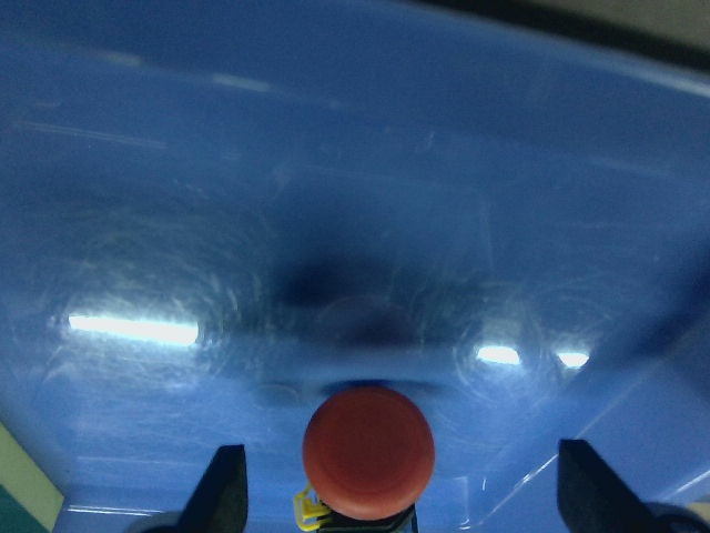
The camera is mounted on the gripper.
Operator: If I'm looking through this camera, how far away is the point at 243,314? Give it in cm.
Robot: 13.8
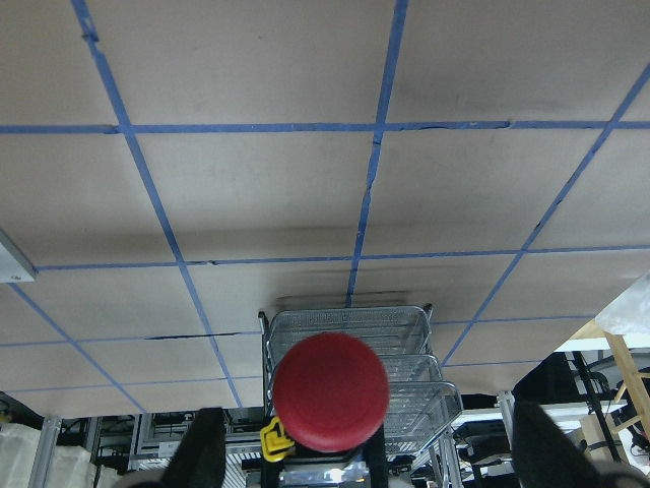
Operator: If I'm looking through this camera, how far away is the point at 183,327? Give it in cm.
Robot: 81.1
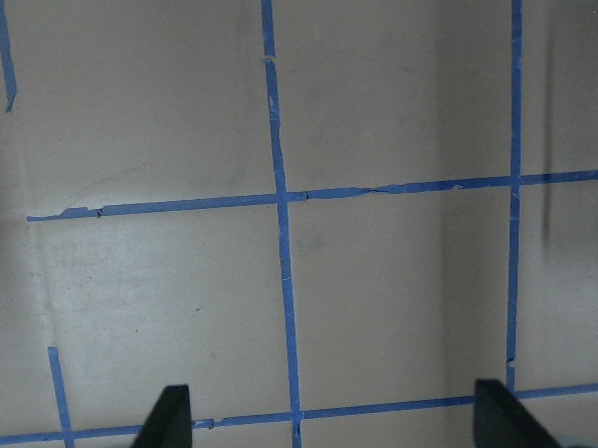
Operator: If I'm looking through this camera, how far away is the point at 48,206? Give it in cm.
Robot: 45.3
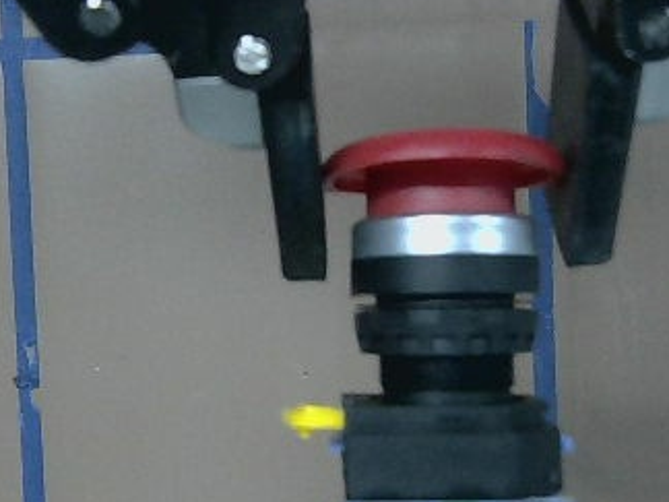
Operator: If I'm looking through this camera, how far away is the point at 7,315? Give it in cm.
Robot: 44.3
